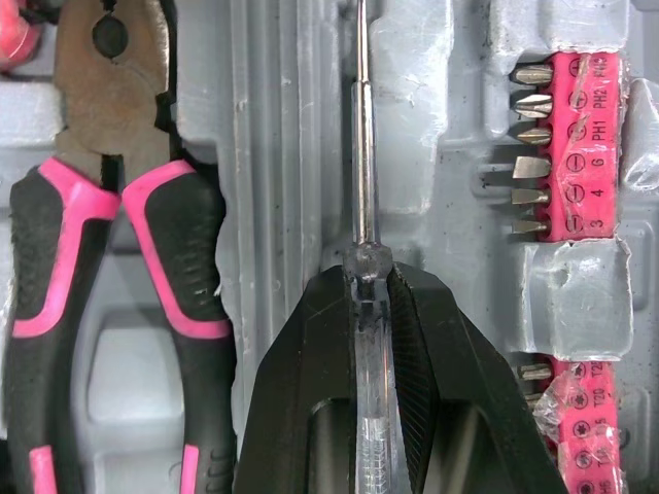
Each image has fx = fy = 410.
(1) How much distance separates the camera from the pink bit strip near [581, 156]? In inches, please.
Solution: I'd estimate 4.2 inches.
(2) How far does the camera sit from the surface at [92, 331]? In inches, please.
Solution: Depth: 4.1 inches.
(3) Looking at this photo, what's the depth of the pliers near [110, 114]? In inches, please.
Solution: The camera is 3.8 inches from the pliers near [110, 114].
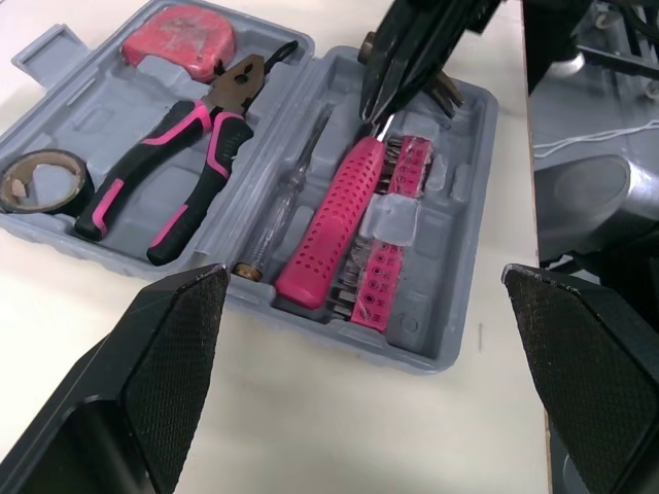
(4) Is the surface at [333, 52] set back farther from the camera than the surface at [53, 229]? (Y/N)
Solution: Y
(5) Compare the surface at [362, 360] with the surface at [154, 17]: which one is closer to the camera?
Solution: The surface at [362, 360] sits closer.
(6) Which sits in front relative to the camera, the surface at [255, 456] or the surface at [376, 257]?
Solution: That's the surface at [255, 456].
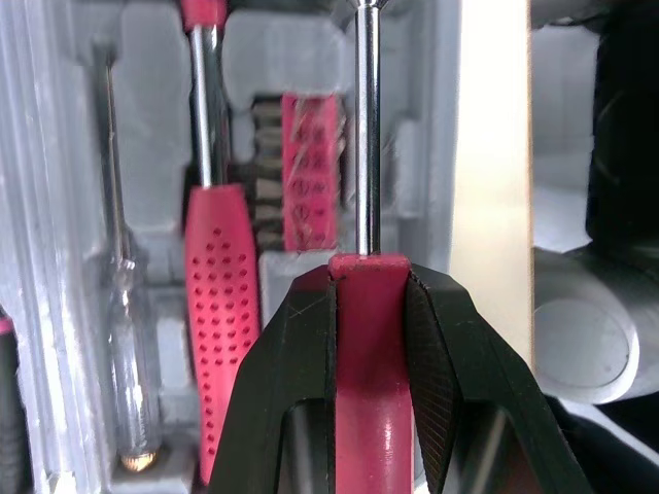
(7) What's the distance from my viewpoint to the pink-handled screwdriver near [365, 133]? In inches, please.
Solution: It's roughly 3.8 inches from the lens.
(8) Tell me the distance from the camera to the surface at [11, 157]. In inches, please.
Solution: Depth: 4.4 inches.
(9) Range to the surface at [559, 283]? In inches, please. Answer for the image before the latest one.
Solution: Around 3.3 inches.
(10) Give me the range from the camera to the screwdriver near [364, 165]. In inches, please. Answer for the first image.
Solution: Around 4.0 inches.
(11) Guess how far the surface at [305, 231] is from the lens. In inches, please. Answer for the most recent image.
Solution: Maybe 5.1 inches.
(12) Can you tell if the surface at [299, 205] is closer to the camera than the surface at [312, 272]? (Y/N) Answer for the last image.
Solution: N
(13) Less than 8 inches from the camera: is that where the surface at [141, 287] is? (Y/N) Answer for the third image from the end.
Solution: Y
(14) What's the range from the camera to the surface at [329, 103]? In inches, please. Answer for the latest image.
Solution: 4.8 inches from the camera.
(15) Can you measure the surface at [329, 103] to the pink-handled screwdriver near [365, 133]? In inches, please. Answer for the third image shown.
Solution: Just about 1.3 inches.
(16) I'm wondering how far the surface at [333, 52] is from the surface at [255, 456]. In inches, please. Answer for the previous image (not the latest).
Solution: It's about 9.9 inches.
